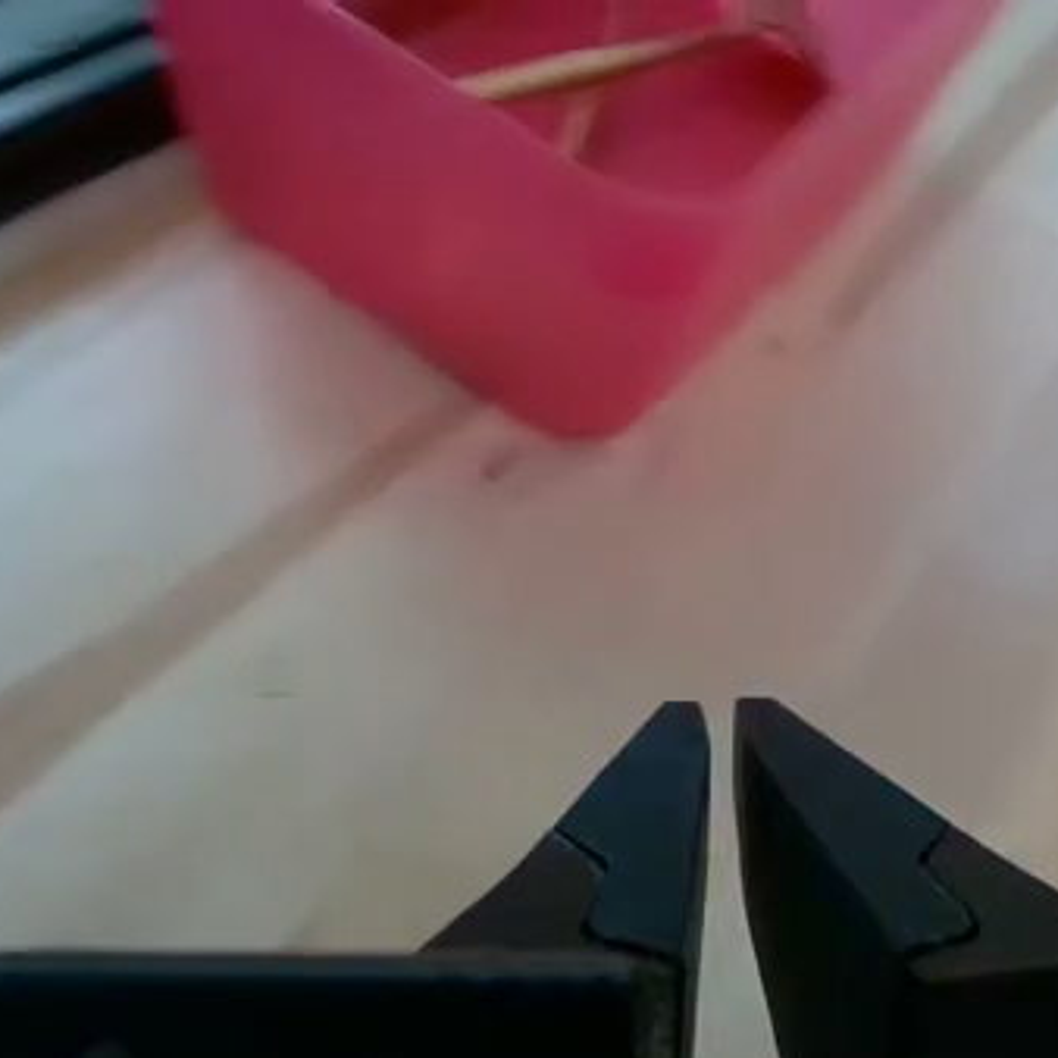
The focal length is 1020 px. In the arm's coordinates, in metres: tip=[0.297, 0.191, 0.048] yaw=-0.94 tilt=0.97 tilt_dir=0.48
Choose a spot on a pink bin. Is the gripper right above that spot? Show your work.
Pink bin: at (568, 173)
Spot straight below the gripper: (620, 910)
Offset right in the image ≈ -0.022 m
Offset up in the image ≈ 0.083 m
Image right, in the arm's axes = (cos(yaw), sin(yaw)) = (cos(-0.94), sin(-0.94)) = (0.590, -0.808)
Image up, in the arm's axes = (-sin(yaw), cos(yaw)) = (0.808, 0.590)
Move = offset right × image right + offset up × image up = -0.022 × (0.590, -0.808) + 0.083 × (0.808, 0.590) = (0.054, 0.067) m
Target = tip + move = (0.297, 0.191) + (0.054, 0.067) = (0.351, 0.258) m
Length of the move = √(0.054² + 0.067²) = 0.086 m
Lined up (within 0.02 m)? 0.086 ≥ 0.02, so no
